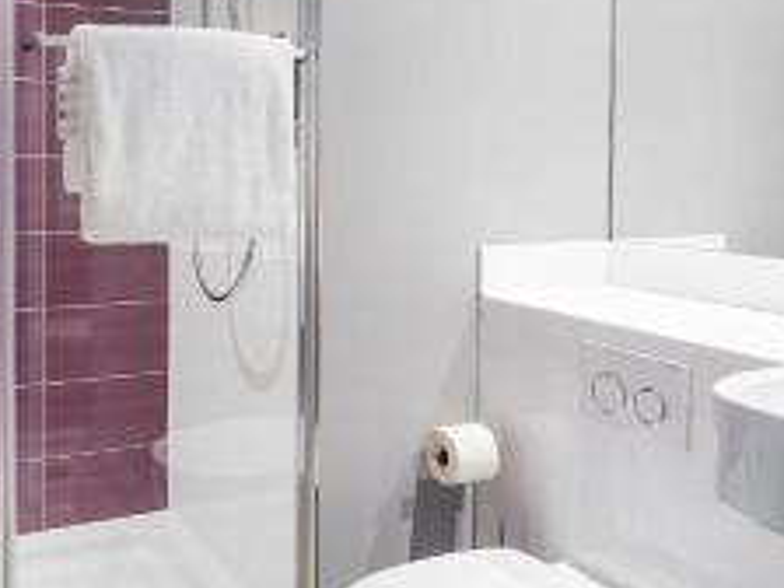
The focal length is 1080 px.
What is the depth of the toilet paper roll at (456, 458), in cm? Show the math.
Endpoints: (421, 456), (501, 456)
Physical size ≈ 15.2 cm
Size in the image = 501 - 421 = 80 px
Distance = focal length × physical size / size in the image = 1080 × 15.2 / 80 = 205.2 cm
